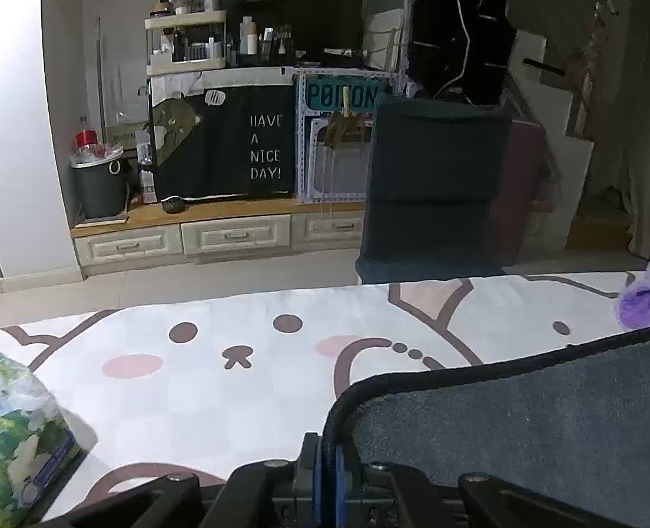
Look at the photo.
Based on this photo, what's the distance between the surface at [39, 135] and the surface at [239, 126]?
roughly 83.5 centimetres
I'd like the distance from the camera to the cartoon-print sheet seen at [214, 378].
roughly 29.9 centimetres
